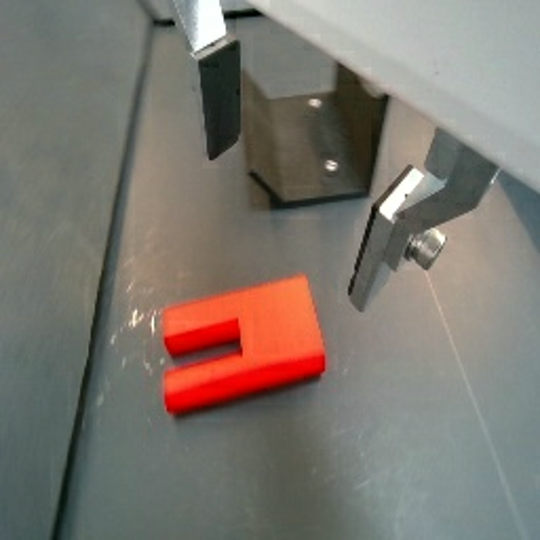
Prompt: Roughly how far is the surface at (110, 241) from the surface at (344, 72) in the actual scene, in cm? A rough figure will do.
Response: 24 centimetres

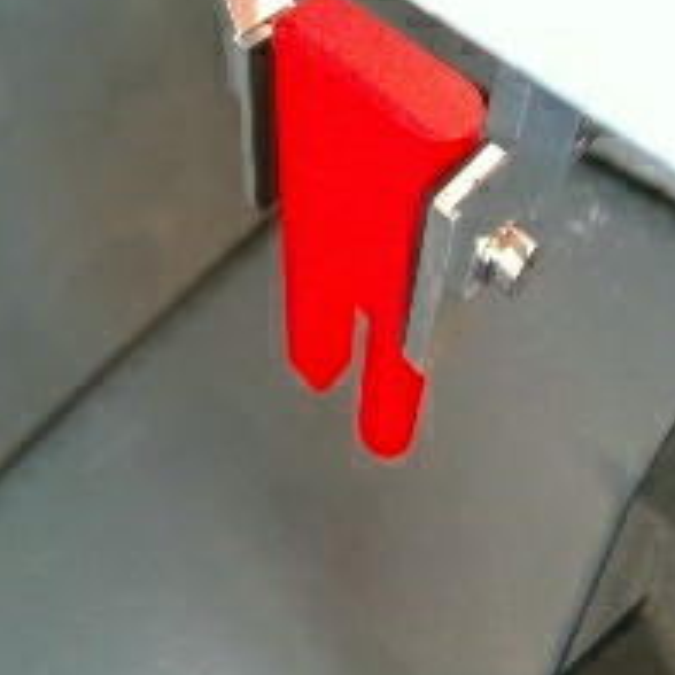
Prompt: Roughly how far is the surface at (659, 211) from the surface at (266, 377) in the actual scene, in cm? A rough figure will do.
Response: 24 centimetres

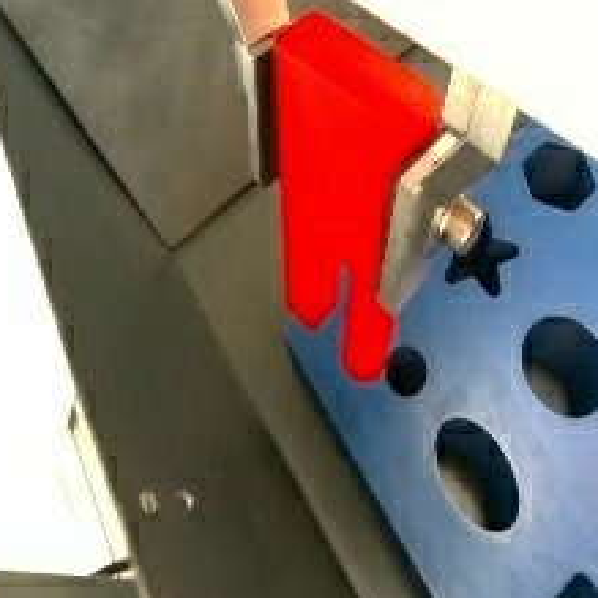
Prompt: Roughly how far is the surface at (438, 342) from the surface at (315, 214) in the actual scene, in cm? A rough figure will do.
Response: 12 centimetres

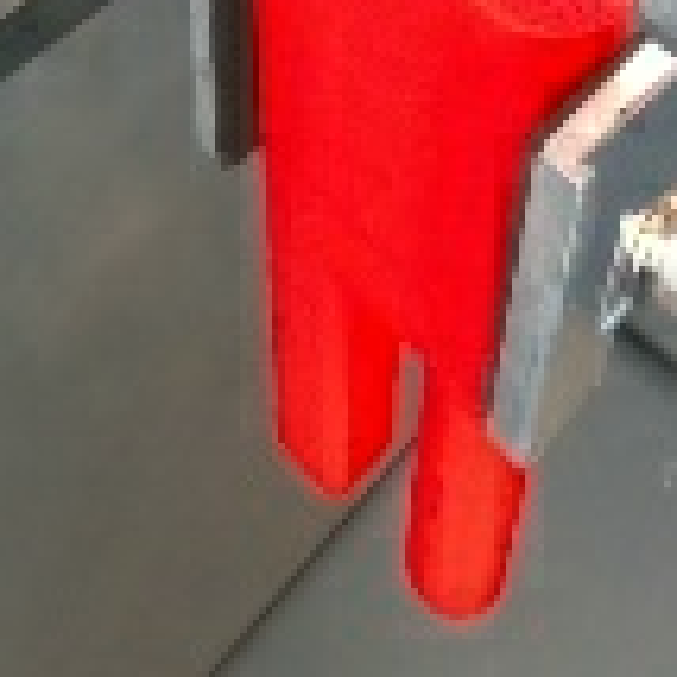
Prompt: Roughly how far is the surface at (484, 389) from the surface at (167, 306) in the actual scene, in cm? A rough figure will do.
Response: 31 centimetres

